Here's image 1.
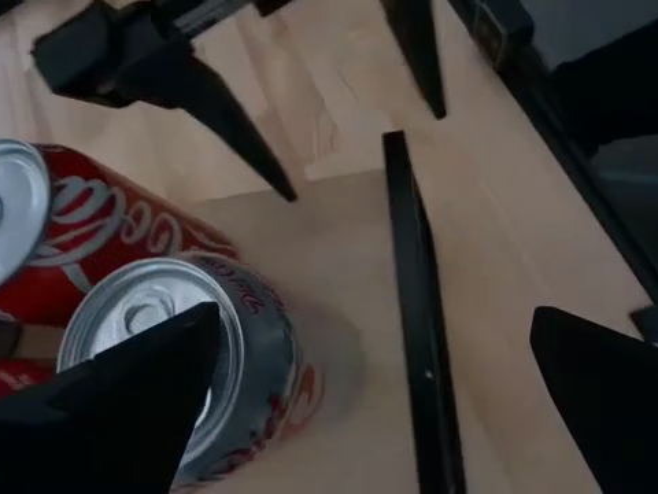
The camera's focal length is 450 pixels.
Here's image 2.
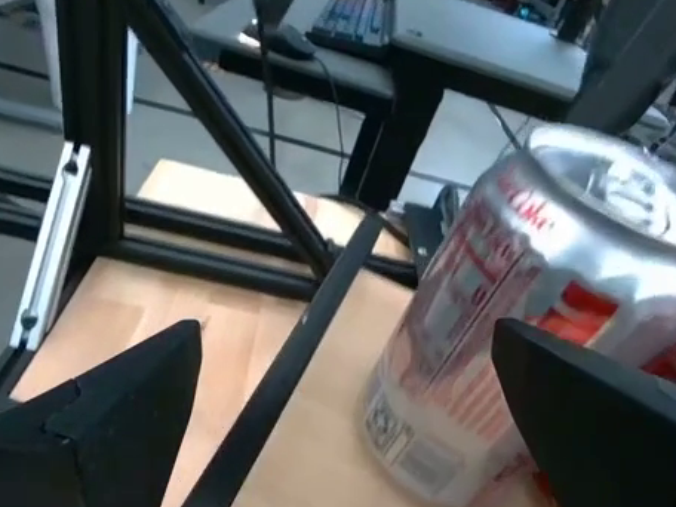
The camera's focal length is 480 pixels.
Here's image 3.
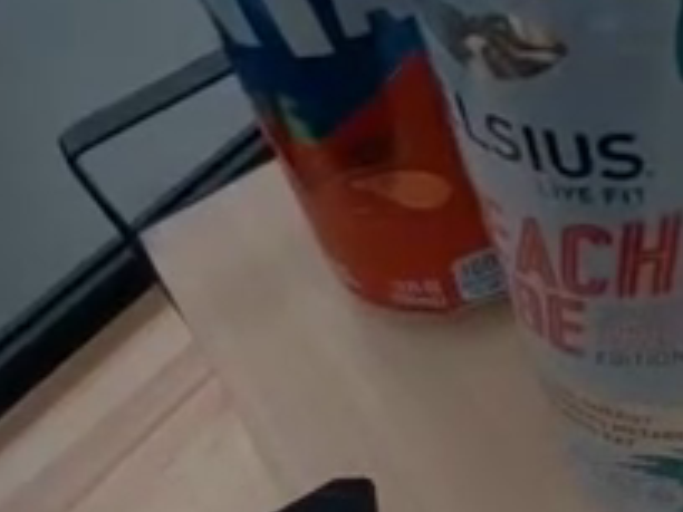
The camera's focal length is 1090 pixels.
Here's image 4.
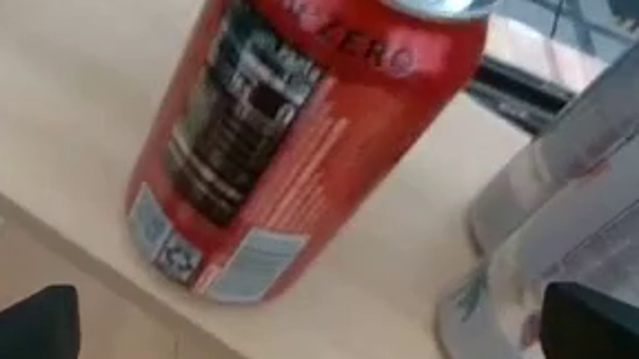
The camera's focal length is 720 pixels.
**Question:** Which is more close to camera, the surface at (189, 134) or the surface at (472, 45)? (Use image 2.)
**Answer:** surface at (472, 45)

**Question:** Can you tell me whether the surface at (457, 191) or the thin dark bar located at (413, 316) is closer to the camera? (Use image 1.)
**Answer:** thin dark bar located at (413, 316)

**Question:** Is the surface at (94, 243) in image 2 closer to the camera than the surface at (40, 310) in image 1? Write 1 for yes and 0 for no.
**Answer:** 0

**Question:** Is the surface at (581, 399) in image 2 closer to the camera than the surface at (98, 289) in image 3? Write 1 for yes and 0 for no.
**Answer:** 1

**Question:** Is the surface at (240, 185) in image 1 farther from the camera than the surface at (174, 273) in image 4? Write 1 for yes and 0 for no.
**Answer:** 1

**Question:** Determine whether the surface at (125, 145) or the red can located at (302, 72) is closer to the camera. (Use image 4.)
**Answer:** red can located at (302, 72)

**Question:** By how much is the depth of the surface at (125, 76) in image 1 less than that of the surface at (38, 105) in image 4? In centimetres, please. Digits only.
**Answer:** 8.4

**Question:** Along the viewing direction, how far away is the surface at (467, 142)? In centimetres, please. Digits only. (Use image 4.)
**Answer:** 34.7

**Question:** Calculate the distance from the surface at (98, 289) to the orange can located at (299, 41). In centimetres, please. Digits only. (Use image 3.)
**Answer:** 32.8

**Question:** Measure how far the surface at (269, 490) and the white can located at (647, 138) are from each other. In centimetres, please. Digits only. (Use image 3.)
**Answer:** 31.3

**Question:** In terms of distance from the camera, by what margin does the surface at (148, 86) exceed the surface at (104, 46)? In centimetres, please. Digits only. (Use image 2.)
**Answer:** 213.1

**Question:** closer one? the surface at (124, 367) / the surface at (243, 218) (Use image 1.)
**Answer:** surface at (124, 367)

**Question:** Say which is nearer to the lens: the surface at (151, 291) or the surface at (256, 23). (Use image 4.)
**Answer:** surface at (256, 23)

